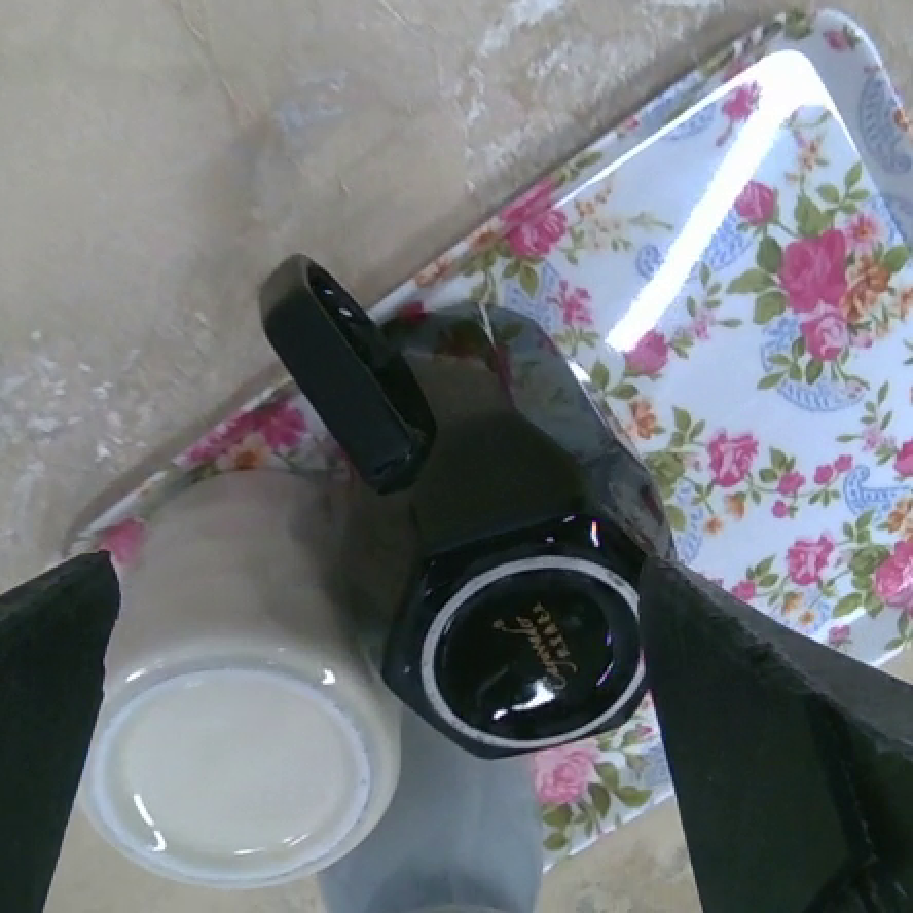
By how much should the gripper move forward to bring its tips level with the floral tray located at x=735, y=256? approx. 13.5 cm
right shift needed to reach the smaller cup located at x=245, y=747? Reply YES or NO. NO
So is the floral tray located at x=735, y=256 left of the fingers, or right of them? right
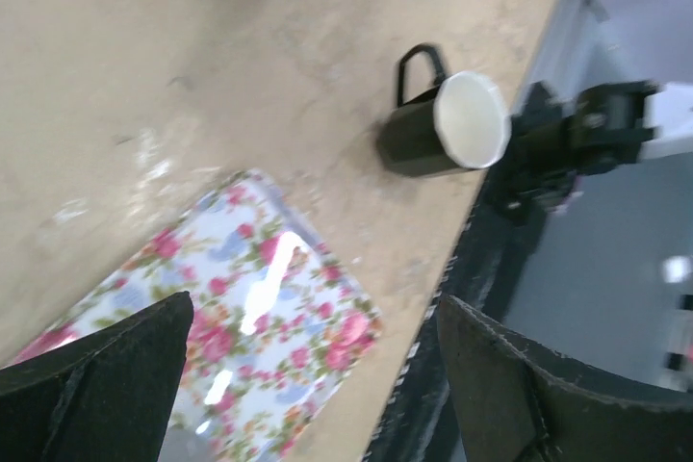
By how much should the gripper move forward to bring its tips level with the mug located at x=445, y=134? approx. 20.5 cm
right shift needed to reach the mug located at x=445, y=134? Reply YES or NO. YES
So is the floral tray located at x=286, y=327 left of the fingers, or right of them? left
